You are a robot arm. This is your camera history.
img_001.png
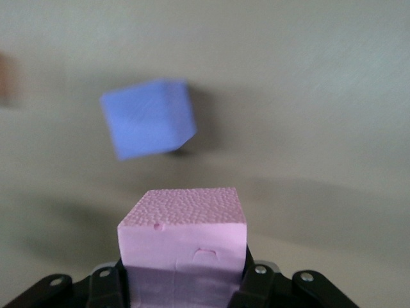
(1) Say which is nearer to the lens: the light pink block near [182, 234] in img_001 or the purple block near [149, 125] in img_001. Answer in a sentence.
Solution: Of the light pink block near [182, 234] in img_001 and the purple block near [149, 125] in img_001, the lower depth value goes to the light pink block.
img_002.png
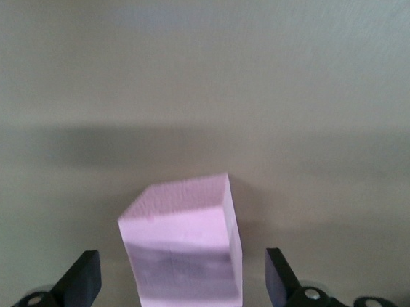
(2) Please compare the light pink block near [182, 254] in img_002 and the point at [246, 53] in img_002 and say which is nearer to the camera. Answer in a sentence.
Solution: For the light pink block near [182, 254] in img_002 versus the point at [246, 53] in img_002, closer to the camera is the light pink block near [182, 254] in img_002.
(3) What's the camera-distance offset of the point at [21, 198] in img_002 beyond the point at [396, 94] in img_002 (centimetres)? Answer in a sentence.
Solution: The depth of the point at [21, 198] in img_002 minus the depth of the point at [396, 94] in img_002 comes out to 5.4 cm.
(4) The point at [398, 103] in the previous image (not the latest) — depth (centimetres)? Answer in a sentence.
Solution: The scene depth at the point at [398, 103] in the previous image (not the latest) is 21.8 cm.
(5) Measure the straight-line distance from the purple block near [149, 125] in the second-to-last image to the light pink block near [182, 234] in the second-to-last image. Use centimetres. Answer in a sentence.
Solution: The vector from the purple block near [149, 125] in the second-to-last image to the light pink block near [182, 234] in the second-to-last image has a length of 9.7 cm.
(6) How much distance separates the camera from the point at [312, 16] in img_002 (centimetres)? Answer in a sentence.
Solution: From where the picture was taken, the point at [312, 16] in img_002 is about 15.9 cm away.
